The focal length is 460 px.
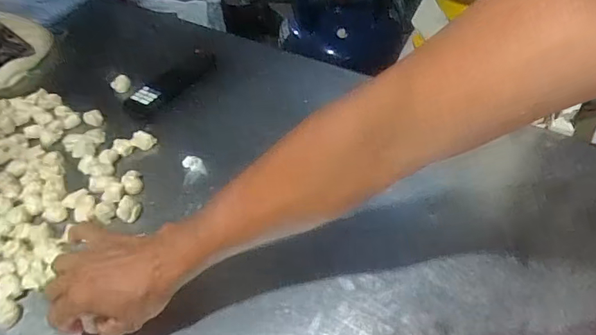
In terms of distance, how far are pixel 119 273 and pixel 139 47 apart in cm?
52.8

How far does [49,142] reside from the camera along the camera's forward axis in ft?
2.18

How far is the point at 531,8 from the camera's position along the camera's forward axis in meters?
0.21

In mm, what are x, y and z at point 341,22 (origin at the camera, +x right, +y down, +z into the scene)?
(103, -343, 1090)

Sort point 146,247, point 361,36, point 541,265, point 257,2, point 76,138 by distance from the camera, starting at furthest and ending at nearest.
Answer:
point 257,2 → point 361,36 → point 76,138 → point 541,265 → point 146,247

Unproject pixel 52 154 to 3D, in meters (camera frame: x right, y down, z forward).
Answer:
(-0.331, -0.018, 0.620)

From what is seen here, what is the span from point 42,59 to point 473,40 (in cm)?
79.8

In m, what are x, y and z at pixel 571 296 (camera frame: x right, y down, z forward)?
(0.260, 0.123, 0.438)

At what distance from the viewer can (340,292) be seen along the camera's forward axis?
1.526 ft

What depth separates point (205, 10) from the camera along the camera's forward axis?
4.223 feet

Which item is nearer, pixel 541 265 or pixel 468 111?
pixel 468 111

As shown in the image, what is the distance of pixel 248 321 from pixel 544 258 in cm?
30.8

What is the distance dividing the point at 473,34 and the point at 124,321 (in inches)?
14.70

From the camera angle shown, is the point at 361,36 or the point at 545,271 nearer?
the point at 545,271

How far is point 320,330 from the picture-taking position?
0.44m

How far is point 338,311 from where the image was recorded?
0.45 metres

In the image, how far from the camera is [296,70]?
73.2cm

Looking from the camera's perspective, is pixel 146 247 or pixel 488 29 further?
pixel 146 247

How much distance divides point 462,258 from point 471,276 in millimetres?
21

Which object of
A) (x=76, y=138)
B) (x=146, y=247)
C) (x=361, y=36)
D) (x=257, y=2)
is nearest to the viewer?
(x=146, y=247)

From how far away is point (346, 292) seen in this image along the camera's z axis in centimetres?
46.4

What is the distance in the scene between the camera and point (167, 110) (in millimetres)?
694

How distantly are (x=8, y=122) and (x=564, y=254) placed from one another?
754 millimetres
